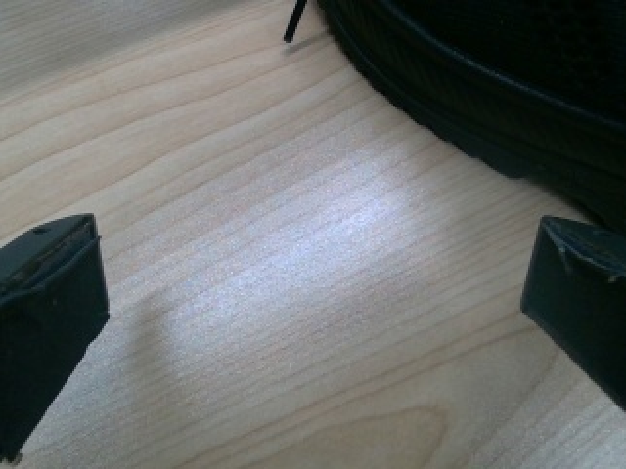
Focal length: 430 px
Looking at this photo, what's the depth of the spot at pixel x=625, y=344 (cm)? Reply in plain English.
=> 6.9cm, roughly.
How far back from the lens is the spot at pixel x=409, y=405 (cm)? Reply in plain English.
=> Around 10.7cm.
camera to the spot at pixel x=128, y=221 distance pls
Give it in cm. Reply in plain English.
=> It's about 11.9cm away.
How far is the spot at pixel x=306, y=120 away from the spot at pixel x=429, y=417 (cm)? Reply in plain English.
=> approx 9.4cm
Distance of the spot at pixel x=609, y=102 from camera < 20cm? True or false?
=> True.
